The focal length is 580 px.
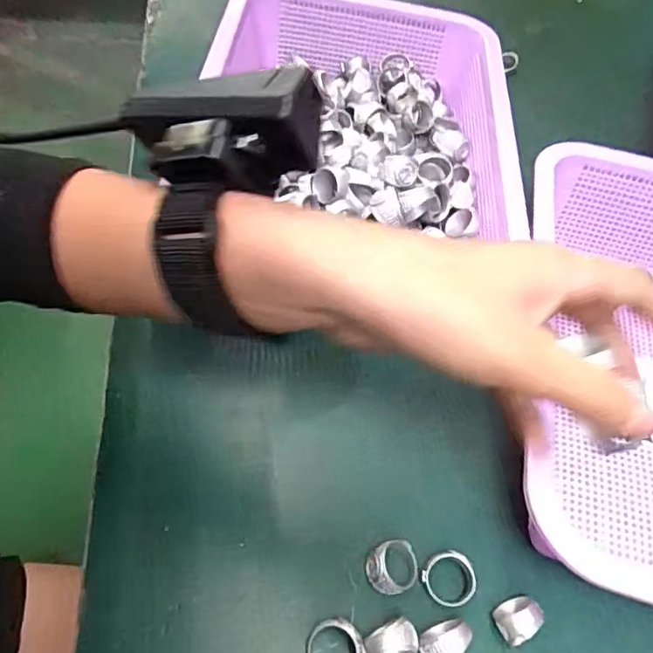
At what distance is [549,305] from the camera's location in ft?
0.598

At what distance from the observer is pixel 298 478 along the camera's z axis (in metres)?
0.343

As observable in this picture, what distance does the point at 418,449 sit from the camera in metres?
0.353

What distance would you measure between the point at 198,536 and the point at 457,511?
0.146 metres

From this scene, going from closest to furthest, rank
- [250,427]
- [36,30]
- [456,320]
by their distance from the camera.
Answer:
[456,320] < [250,427] < [36,30]

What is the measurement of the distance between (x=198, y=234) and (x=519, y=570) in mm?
251

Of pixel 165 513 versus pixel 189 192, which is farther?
pixel 165 513

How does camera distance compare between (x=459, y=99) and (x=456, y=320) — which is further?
(x=459, y=99)

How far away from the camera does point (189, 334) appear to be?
14.20 inches

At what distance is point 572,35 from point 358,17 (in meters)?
0.335

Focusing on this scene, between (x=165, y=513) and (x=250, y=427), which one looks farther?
(x=250, y=427)

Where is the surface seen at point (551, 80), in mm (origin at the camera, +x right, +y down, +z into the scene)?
(265, -290, 684)

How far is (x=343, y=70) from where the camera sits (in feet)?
1.631

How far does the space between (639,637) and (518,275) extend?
0.241 metres

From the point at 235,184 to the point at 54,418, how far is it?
943 millimetres

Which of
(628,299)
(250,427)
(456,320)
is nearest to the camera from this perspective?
(456,320)

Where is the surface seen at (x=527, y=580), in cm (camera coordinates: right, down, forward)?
(10.8, 13.7, 31.3)

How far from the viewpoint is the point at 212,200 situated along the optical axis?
0.656 ft

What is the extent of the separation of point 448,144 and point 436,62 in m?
0.116

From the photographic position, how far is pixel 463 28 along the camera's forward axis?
1.629ft

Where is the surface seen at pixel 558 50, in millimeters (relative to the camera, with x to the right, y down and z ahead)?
(275, -328, 689)

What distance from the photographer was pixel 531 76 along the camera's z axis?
684mm

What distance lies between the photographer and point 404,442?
35.6cm
